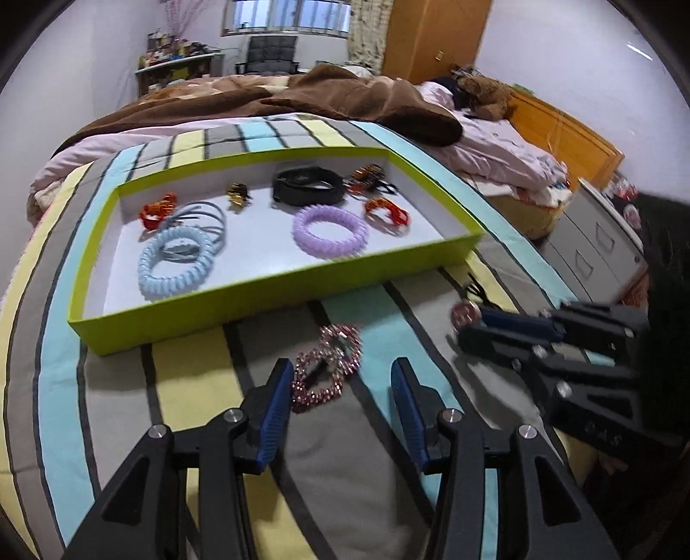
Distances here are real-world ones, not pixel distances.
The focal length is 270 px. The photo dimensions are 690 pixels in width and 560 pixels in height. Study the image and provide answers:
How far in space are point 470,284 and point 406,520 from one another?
0.553 feet

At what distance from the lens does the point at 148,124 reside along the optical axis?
420 mm

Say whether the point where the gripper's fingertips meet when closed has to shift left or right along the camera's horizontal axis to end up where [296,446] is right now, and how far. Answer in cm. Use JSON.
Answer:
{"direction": "left", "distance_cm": 2.0}

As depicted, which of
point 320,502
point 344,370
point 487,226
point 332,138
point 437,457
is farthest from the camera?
point 332,138

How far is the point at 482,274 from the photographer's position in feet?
0.653

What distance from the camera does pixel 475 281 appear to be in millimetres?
193

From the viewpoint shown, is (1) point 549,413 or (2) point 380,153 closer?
(1) point 549,413

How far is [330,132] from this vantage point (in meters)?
0.360

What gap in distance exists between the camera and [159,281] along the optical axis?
0.132 metres

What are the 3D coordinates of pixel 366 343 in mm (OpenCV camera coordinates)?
(14, 26, 144)

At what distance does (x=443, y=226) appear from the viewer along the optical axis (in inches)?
8.62

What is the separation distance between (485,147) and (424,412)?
2.752 feet

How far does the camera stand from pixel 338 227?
0.654 ft

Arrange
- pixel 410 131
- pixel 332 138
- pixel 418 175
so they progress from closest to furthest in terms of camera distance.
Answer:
pixel 418 175 < pixel 332 138 < pixel 410 131

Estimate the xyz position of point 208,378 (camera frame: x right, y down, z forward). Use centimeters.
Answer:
(-6.6, 4.1, 11.6)

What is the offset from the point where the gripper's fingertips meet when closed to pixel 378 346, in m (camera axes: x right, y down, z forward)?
(0.021, -0.008, 0.013)

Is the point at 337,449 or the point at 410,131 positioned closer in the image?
the point at 337,449

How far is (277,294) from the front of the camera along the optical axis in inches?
5.17

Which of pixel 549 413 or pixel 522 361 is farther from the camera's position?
pixel 522 361

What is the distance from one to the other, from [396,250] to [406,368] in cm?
6.8

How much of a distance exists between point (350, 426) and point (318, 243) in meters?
0.114

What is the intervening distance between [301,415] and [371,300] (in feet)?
0.268

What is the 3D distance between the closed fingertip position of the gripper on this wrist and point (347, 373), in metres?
0.005

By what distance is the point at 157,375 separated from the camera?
109 millimetres

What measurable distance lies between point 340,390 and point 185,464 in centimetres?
7.9

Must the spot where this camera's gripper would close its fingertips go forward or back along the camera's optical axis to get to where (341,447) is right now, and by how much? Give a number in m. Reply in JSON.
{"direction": "back", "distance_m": 0.025}

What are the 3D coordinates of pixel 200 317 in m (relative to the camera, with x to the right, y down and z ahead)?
(-0.070, 0.010, 0.119)
